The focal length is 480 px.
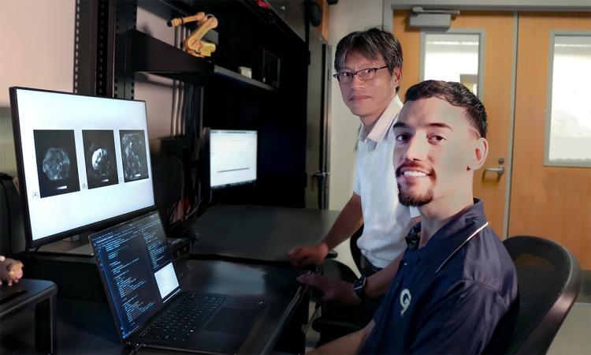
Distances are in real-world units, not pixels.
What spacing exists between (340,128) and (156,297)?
262 centimetres

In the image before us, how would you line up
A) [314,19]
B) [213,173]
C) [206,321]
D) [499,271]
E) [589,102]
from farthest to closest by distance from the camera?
[589,102], [314,19], [213,173], [206,321], [499,271]

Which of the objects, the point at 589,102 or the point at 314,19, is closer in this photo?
the point at 314,19

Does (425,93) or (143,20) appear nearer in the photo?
(425,93)

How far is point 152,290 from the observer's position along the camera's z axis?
1093 mm

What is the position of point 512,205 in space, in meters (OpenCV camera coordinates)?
(1.60, 0.21, 3.54)

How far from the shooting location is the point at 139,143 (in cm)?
126

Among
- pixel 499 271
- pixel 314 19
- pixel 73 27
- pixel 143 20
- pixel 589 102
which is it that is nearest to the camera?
pixel 499 271

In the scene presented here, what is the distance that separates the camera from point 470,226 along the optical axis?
2.72 feet

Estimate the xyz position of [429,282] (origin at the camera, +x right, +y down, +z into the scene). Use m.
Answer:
(0.23, 0.18, 0.82)

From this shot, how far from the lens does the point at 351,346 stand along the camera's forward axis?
113 cm

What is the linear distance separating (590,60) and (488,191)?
115 cm

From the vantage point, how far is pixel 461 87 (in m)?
0.89

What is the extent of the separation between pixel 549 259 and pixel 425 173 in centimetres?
30

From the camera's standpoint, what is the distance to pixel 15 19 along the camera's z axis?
1191 millimetres

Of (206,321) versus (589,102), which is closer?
(206,321)

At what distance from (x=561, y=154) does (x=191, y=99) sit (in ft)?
9.08

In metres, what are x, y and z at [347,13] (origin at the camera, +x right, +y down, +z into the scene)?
(0.38, -1.20, 3.51)

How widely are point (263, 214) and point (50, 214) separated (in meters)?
1.34

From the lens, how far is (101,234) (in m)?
0.98

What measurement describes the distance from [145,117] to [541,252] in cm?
102

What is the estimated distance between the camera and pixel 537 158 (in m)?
3.52

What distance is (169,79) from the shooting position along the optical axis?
1956 millimetres
